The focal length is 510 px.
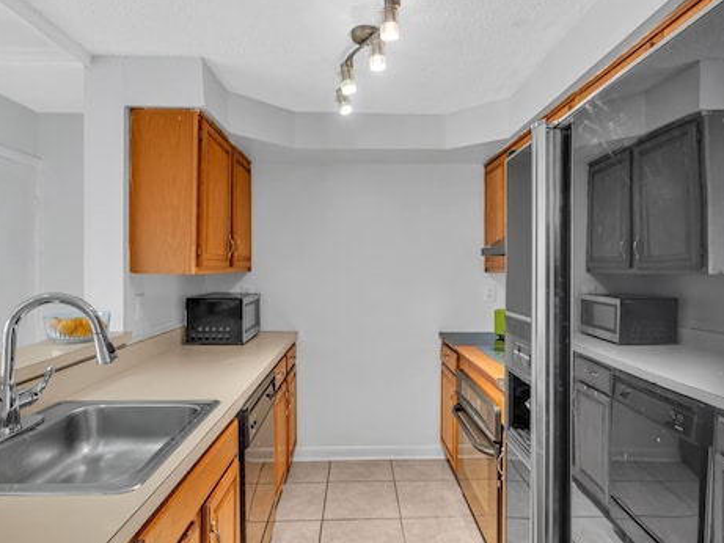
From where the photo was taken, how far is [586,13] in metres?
2.03

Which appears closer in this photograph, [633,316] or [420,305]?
[633,316]

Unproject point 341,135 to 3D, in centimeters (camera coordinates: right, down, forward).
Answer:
(-13, -89, 338)

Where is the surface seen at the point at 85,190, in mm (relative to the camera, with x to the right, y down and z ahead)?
(-1316, -385, 2477)

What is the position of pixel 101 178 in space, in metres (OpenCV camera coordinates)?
(-1.24, -0.44, 2.47)

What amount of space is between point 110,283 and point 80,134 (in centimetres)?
133

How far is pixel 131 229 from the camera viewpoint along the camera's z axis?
253 centimetres

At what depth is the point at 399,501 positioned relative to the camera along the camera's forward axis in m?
3.06

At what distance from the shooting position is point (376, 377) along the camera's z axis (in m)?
3.82

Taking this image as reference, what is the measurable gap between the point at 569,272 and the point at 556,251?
0.18 ft

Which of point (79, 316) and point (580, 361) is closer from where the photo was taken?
point (580, 361)

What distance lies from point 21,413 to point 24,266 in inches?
70.4

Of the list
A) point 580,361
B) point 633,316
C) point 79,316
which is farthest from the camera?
point 79,316

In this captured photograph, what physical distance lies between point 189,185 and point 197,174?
7 centimetres

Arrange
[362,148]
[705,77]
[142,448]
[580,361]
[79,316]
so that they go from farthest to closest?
[362,148]
[79,316]
[142,448]
[580,361]
[705,77]

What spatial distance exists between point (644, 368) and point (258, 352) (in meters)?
2.42

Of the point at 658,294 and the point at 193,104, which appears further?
the point at 193,104

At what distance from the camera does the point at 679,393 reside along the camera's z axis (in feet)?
2.05

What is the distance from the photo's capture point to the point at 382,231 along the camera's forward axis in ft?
12.6

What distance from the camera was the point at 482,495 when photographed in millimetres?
2451

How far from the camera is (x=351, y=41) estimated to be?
2332mm

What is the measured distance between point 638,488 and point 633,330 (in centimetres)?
23

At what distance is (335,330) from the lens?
382 cm
